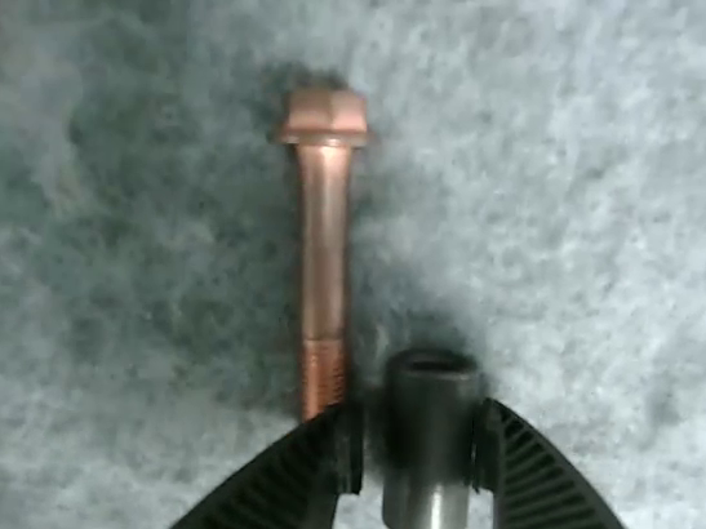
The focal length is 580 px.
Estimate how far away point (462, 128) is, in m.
0.11
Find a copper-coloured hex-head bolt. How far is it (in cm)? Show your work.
Location: (325, 125)
Edges: (320, 90), (345, 389)
Apparent size = √((345 - 320)² + (389 - 90)²) = 300 px
Actual size ≈ 5.7 cm
Depth = focal length · actual size / apparent size = 580 · 5.7 / 300 = 11.0 cm
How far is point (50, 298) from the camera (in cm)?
11.9
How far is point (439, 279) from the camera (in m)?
0.12
